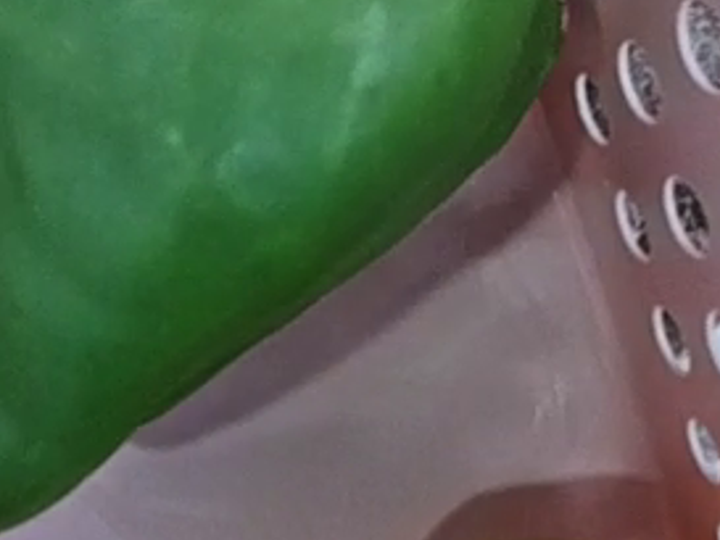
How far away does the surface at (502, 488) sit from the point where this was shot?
5.0 in
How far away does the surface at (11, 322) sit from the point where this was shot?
2.6 in
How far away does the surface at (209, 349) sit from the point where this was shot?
2.6 in
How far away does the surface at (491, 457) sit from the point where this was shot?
5.0 in
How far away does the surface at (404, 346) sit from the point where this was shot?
5.0 in
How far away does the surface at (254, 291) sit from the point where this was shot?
2.5 in
